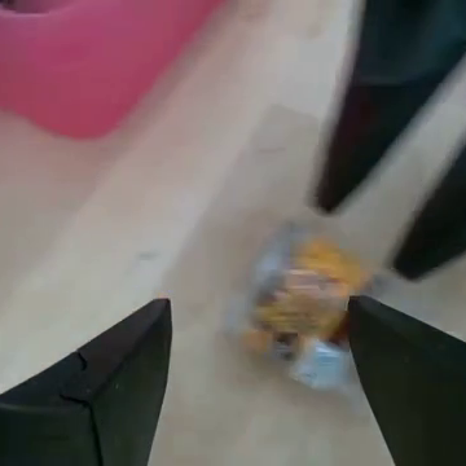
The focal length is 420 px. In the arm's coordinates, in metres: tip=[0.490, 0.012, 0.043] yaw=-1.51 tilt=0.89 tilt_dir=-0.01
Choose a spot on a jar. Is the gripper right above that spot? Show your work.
Jar: pixel (299, 304)
Where the gripper would land: (238, 354)
Error right in the picture ~ 0.013 m
Error up in the picture ~ 0.004 m
Picture right, in the arm's axes = (cos(yaw), sin(yaw)) = (cos(-1.51), sin(-1.51)) = (0.061, -0.998)
Picture up, in the arm's axes = (-sin(yaw), cos(yaw)) = (0.998, 0.061)
Move = error right * picture right + error up * picture up = 0.013 * (0.061, -0.998) + 0.004 * (0.998, 0.061) = (0.005, -0.013) m
Goal = tip + move = (0.490, 0.012) + (0.005, -0.013) = (0.495, -0.001) m
Length of the move = sqrt(0.005**2 + (-0.013)**2) = 0.014 m
Lined up (within 0.02 m)? 0.014 < 0.02, so yes
